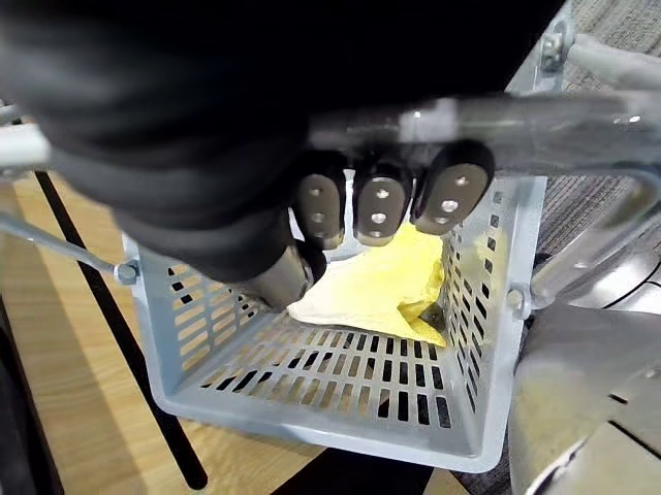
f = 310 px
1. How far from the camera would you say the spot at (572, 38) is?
12.6 centimetres
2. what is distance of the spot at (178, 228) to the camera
6.5 centimetres
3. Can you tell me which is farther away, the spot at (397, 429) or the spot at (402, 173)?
The spot at (397, 429)
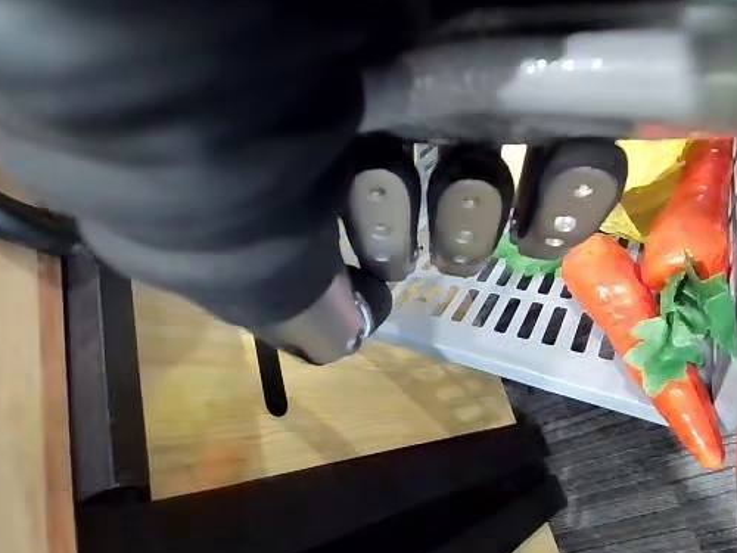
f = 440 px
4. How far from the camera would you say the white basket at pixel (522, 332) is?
26.7 centimetres
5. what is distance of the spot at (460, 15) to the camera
6.8 centimetres
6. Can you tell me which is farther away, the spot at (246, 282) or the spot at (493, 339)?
The spot at (493, 339)
